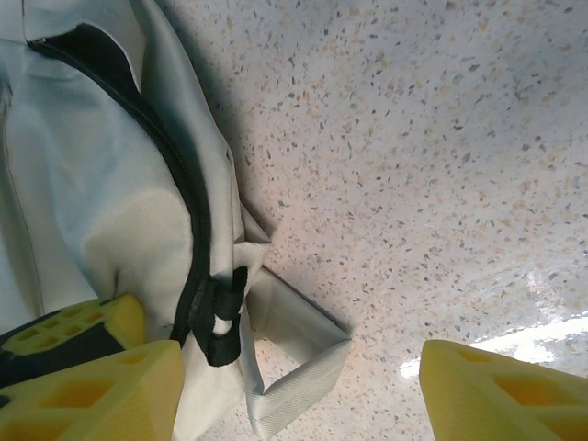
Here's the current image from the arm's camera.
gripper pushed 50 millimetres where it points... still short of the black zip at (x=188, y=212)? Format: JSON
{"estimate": true}
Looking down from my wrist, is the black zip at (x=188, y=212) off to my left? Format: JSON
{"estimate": true}
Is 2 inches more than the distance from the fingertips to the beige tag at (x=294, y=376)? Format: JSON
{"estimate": false}
